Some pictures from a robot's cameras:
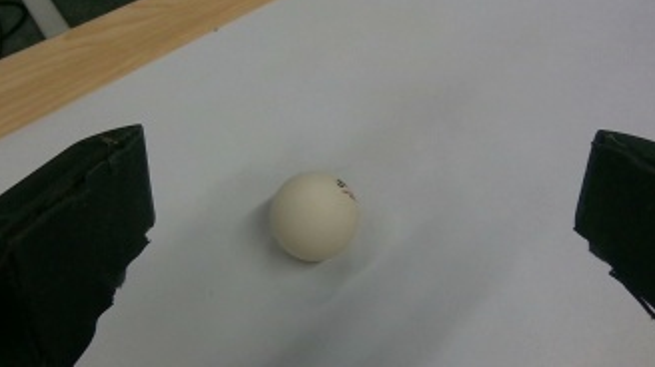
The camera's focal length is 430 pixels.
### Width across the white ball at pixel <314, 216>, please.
3.9 cm

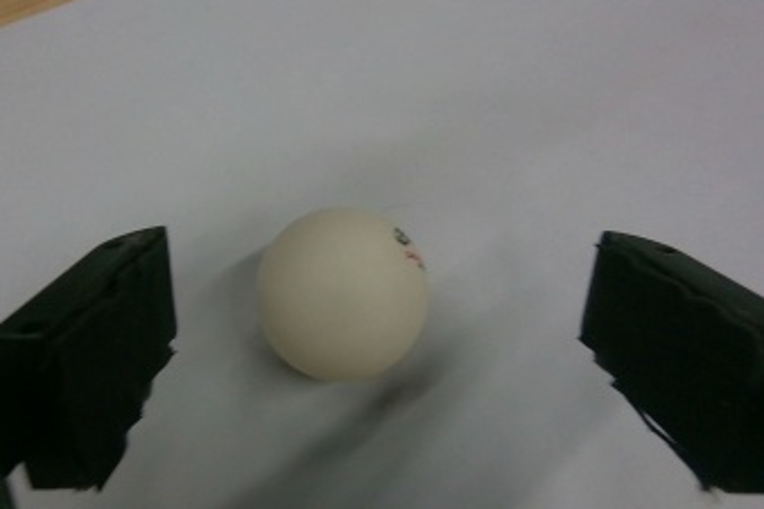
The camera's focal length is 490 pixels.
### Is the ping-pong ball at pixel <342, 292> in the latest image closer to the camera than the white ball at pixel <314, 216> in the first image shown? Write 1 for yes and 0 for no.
1

